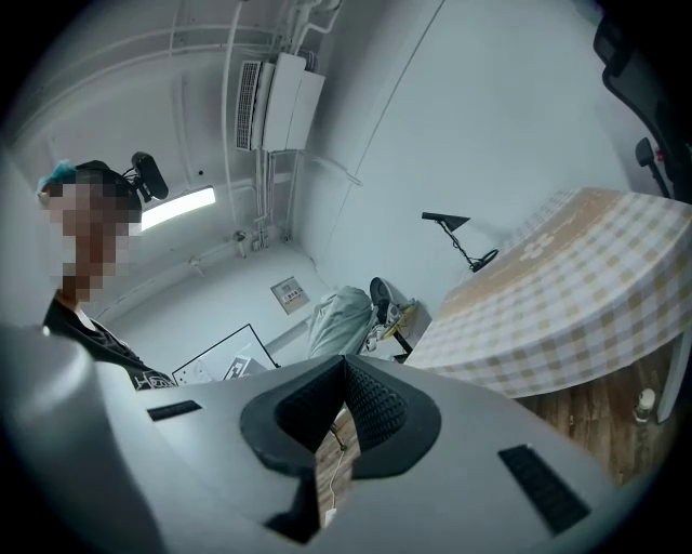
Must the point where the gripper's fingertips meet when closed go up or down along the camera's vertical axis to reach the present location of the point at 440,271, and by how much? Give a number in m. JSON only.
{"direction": "up", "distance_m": 0.103}

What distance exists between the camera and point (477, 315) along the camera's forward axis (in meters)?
0.507

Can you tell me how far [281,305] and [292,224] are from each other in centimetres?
155.7

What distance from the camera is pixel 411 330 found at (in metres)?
1.907

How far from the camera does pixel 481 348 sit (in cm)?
35.5

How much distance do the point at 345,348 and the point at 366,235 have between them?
1801 mm

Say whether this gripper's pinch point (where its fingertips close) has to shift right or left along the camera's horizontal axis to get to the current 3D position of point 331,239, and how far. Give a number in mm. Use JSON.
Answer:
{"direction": "left", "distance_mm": 201}

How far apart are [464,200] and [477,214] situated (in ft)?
0.467

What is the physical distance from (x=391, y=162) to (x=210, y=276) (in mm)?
3070

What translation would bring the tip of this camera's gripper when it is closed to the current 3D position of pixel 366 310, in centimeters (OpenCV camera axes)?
(3.6, -0.6, 11.7)

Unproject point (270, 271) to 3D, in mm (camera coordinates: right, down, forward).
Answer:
(-1329, -97, 2770)

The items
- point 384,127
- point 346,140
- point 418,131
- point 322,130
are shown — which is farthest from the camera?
point 322,130

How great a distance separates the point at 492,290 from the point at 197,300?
3.321 meters

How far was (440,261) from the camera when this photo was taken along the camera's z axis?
4.447ft

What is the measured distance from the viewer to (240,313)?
7.345 feet

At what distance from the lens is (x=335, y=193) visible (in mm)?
1908

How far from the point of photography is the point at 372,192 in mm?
1553

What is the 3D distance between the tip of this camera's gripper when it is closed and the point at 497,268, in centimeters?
93.4

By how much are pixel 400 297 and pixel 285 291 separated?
1848mm

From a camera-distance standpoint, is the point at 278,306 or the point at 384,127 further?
the point at 278,306

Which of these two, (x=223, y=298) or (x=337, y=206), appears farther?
(x=223, y=298)

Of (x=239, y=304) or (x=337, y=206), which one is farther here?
(x=239, y=304)

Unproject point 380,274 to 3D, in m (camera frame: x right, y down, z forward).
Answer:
(0.430, -0.027, 1.991)

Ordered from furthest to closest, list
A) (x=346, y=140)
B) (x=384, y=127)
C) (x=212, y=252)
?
(x=212, y=252) > (x=346, y=140) > (x=384, y=127)

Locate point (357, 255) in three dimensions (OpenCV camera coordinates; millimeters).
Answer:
(160, -273, 2148)

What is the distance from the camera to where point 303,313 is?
8.526 feet

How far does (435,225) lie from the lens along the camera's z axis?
1.256 m
